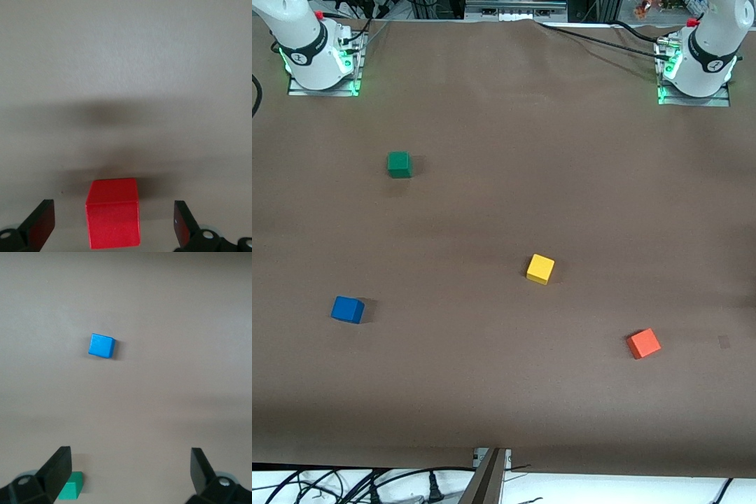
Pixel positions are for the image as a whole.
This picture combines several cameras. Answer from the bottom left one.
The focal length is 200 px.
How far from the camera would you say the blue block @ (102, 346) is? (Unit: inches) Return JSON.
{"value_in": 19}

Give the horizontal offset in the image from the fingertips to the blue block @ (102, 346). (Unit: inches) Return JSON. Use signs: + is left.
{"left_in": 4}

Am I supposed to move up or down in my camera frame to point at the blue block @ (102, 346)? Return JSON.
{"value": "up"}

